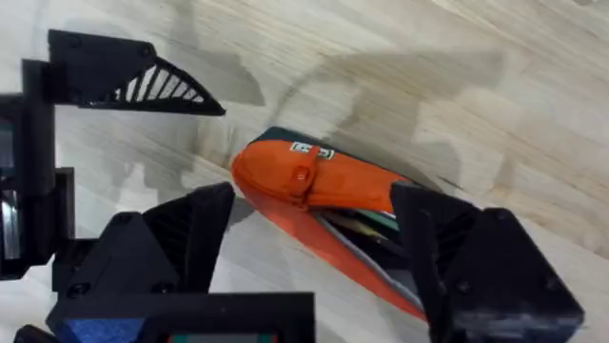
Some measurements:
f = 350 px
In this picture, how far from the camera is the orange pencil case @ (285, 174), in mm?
about 268 mm
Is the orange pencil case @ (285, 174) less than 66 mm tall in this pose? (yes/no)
no
